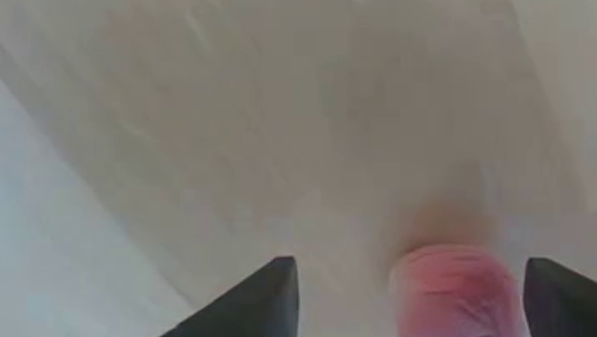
**Question:** Next, the distance between pixel (4, 179) and pixel (499, 271). Report lengths in centimeters. Tell me briefly.
**Answer:** My estimate is 10.9 cm.

**Question:** Next, the distance between pixel (239, 127) and pixel (489, 55). Report lengths in centimeters. Tell me briefly.
**Answer:** My estimate is 5.4 cm.

**Question:** Next, the distance between pixel (394, 97) and pixel (472, 216). Report lengths in centimeters. Tell me briefly.
**Answer:** My estimate is 3.4 cm.

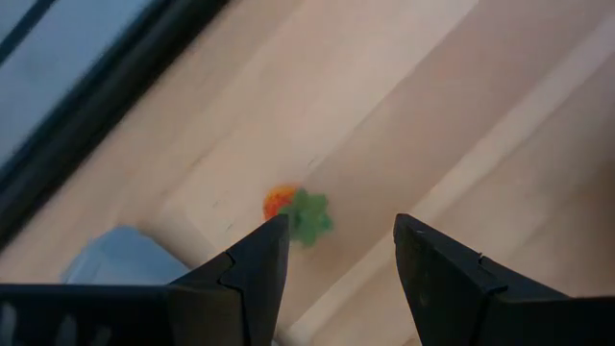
**Question:** Next, the distance between pixel (61, 276) and pixel (185, 55). Report lengths in centimeters. Tell me briefly.
**Answer:** My estimate is 12.9 cm.

**Question:** Next, the distance between pixel (109, 152) and pixel (568, 58). Report lengths in centimeters. Tell me briefly.
**Answer:** My estimate is 22.2 cm.

**Question:** Next, the distance between pixel (93, 156) and pixel (537, 255). Report lengths in centimeters. Tell me briefly.
**Answer:** My estimate is 21.5 cm.

